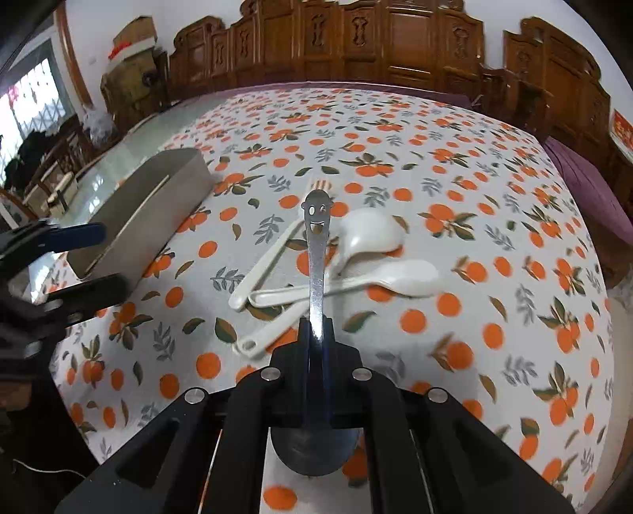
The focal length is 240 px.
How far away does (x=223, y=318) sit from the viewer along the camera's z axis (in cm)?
17.8

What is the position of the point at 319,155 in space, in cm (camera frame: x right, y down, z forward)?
(0.5, -14.5, 29.6)

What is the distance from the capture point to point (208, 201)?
26.8 cm

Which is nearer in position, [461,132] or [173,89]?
[461,132]

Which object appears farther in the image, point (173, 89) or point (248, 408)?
point (173, 89)

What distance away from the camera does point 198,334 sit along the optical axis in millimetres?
172

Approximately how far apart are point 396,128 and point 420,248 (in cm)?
25.3

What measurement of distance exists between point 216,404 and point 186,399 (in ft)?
0.036

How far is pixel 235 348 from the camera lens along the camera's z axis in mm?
163

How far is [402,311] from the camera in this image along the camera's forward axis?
165 mm

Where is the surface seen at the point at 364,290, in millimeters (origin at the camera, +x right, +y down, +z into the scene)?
(37, 18, 179)

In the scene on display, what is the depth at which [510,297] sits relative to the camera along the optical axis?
15.5 centimetres

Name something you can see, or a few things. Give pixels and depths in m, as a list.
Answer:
- metal spoon (317, 277): 0.133 m

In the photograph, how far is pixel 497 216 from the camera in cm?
20.6

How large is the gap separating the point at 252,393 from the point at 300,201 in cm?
20.6

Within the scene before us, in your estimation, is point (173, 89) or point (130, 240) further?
point (173, 89)

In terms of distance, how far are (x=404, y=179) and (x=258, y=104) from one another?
454mm

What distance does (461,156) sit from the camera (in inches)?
10.82
